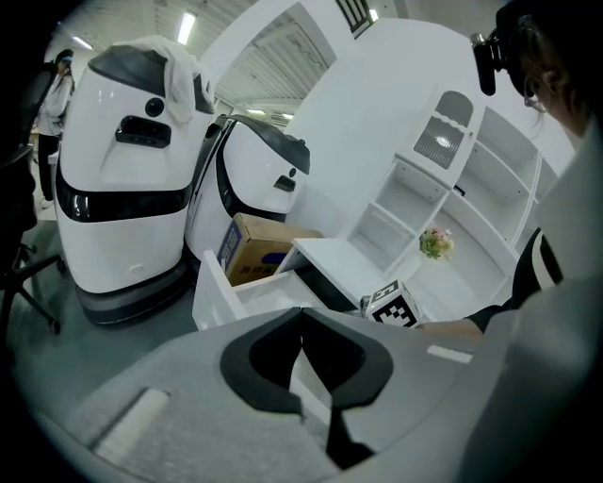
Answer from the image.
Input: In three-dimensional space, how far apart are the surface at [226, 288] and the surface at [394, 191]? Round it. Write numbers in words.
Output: Ninety-six centimetres
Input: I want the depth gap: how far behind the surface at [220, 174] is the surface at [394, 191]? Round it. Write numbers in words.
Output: Fourteen centimetres
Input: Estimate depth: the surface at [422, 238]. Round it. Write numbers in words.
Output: Fifty-one centimetres
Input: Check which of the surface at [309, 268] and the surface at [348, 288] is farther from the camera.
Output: The surface at [309, 268]
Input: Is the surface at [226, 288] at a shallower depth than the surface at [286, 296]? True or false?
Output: True
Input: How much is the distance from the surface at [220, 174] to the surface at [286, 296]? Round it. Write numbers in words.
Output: Sixty-five centimetres
